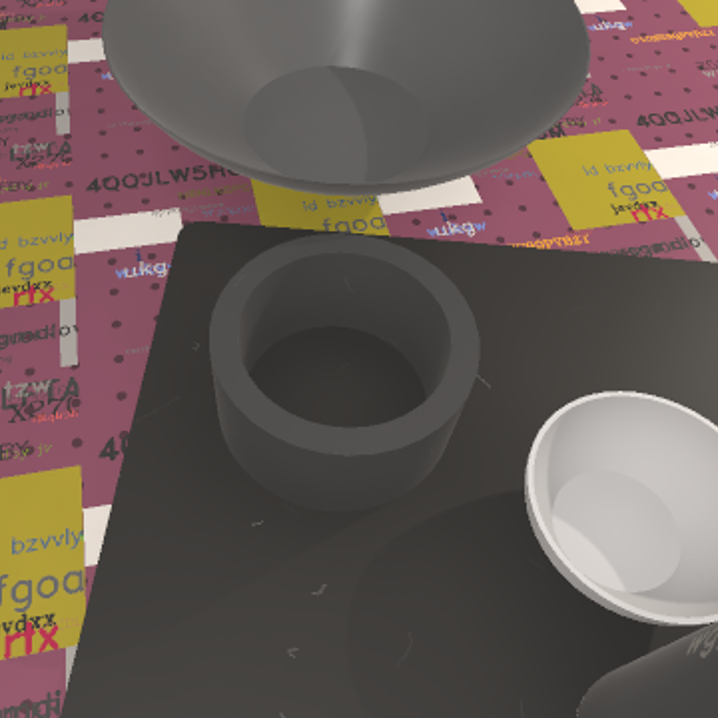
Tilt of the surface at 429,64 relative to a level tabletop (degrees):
39
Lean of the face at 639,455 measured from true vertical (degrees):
39
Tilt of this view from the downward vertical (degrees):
34
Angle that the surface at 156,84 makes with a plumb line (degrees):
45
